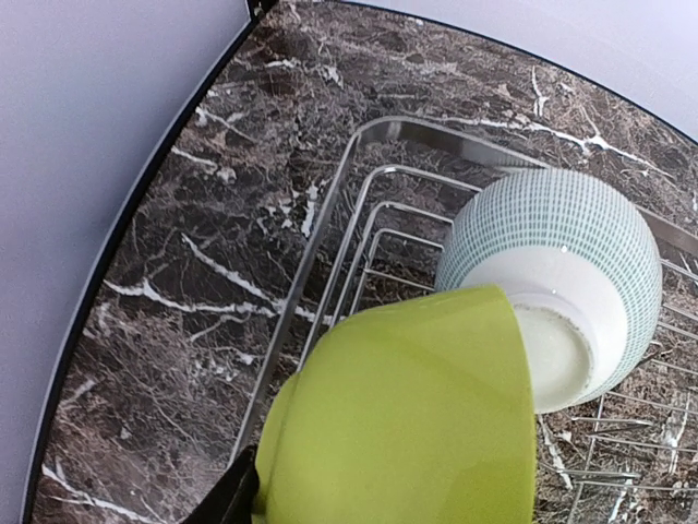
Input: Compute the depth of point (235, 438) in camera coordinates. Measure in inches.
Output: About 8.2 inches.
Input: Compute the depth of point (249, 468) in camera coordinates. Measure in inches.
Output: About 2.8 inches.
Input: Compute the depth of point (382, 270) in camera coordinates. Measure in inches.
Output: About 9.5 inches.
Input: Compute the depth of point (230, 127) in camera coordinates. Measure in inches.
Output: About 11.1 inches.
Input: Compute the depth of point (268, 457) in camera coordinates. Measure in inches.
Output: About 2.7 inches.
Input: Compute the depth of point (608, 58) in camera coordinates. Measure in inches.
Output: About 11.5 inches.
